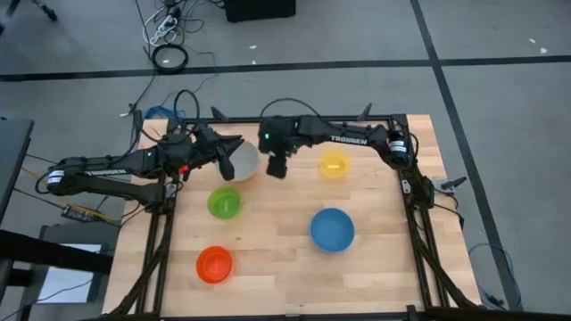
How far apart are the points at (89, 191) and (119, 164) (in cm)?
18.3
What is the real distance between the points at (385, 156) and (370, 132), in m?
0.07
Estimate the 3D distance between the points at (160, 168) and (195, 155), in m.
0.09
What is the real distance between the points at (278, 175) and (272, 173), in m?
0.02
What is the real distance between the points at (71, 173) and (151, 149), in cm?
18.8
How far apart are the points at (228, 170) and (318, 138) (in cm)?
24.4
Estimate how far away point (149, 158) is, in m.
0.70
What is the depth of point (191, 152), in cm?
73.1
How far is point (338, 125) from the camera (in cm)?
73.2
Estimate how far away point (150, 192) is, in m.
0.89
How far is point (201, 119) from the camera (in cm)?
78.6
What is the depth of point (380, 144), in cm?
70.3
